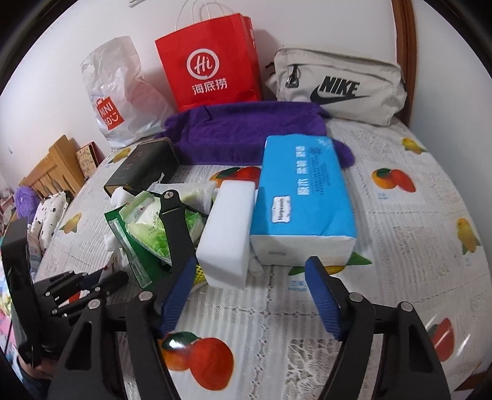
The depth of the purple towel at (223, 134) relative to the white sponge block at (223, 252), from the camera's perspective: farther.
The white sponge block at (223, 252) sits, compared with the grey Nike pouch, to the left in the photo.
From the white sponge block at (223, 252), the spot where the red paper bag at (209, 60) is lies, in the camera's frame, 80 millimeters to the left, 381 millimeters up and 226 millimeters forward.
